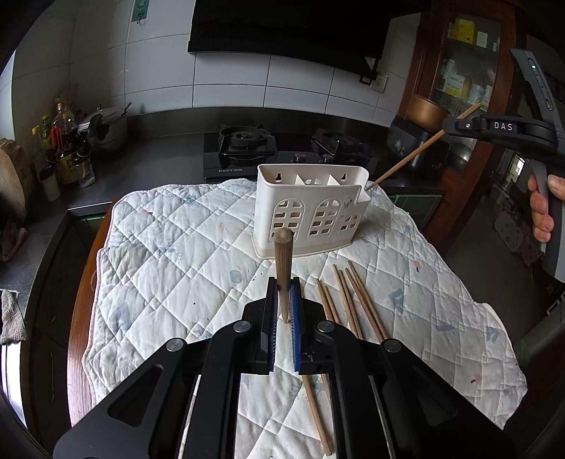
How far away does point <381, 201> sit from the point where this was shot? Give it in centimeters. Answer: It's about 58.2 cm away.
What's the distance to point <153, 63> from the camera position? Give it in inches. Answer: Approximately 23.4 in.
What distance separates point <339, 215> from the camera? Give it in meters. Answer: It's roughly 0.345 m from the lens.
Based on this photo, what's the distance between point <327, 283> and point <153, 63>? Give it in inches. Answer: roughly 41.0 in
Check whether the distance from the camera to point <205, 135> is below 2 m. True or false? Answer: true
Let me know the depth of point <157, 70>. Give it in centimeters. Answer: About 62.5 cm from the camera.
